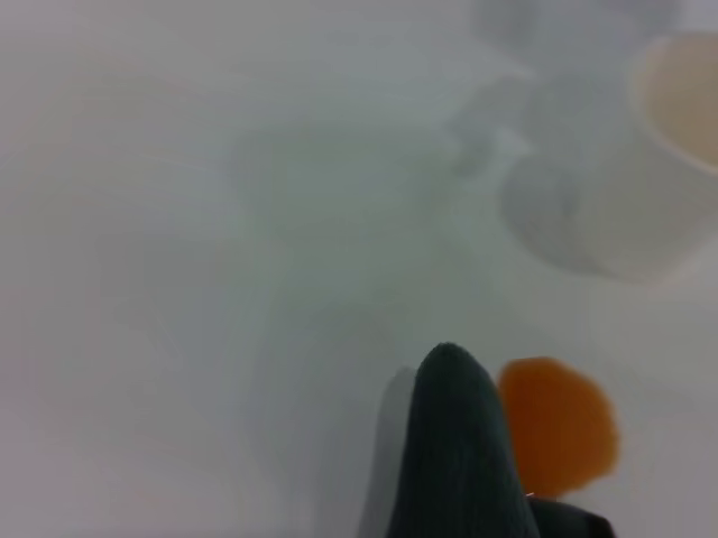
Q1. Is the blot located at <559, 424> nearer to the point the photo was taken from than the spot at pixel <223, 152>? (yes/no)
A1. Yes

